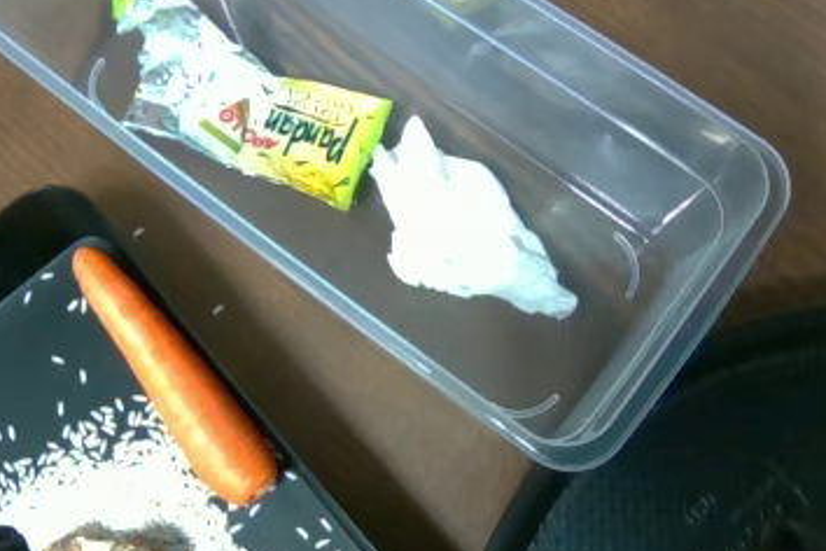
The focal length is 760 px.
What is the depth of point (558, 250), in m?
0.346
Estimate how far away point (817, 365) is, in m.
0.320
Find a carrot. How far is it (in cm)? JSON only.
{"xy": [208, 423], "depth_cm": 31.1}
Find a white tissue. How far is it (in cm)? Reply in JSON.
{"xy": [467, 250], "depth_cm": 31.5}
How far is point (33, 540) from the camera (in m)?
0.324
